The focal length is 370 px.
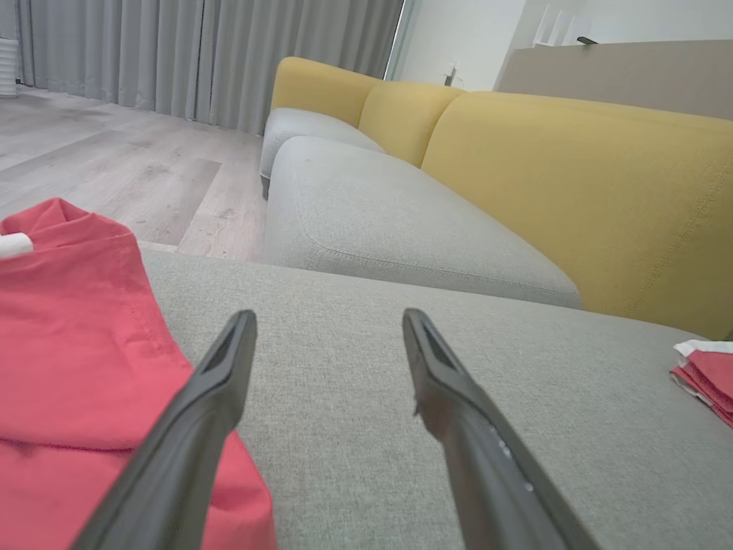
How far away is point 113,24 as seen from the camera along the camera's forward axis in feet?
8.839

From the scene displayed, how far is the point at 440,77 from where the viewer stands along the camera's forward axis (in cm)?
229.4

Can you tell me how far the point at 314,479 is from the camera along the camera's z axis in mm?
168

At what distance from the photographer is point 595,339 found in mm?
415

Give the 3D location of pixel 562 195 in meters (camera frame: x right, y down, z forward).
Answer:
(0.436, -0.178, 0.885)

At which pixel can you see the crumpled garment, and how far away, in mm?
(7,344), 137 mm

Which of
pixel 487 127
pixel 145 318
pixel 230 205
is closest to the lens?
pixel 145 318

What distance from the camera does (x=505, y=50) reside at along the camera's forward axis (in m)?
1.729

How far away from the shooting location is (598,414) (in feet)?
0.914

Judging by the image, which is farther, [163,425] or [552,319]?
[552,319]

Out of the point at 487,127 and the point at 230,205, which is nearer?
the point at 487,127

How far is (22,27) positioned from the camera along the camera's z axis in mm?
2522

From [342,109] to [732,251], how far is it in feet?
7.693

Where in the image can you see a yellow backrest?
(602, 191)

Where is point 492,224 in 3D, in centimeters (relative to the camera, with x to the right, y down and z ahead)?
(28.7, -11.3, 89.3)

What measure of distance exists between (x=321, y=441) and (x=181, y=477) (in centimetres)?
14.4

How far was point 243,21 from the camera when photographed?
2.927 meters

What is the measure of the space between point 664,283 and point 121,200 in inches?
61.47

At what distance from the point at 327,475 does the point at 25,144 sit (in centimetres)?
215.7
